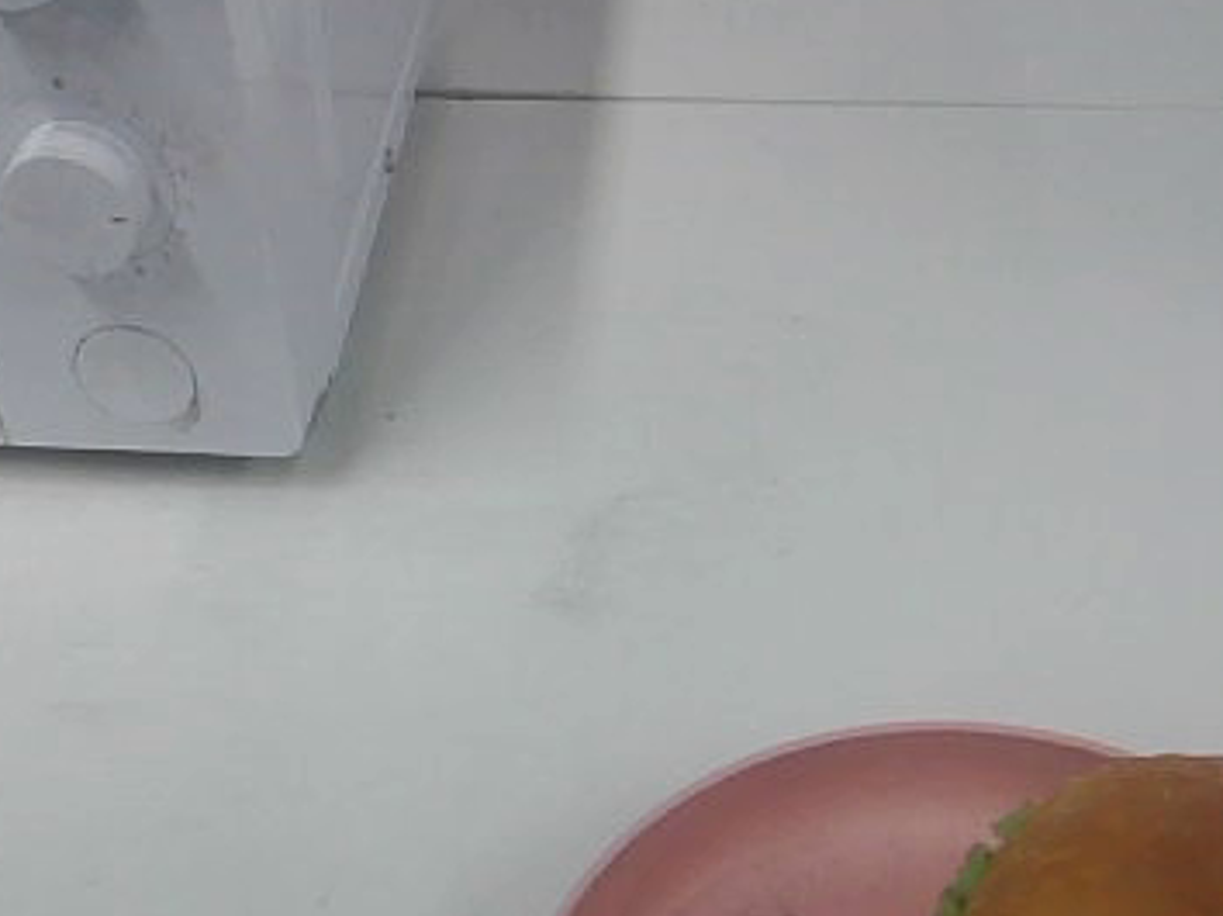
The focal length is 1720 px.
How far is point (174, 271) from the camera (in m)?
0.48
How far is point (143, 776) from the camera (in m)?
0.47
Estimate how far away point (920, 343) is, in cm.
58.3
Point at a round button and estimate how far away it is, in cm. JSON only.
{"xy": [129, 368], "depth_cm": 50.8}
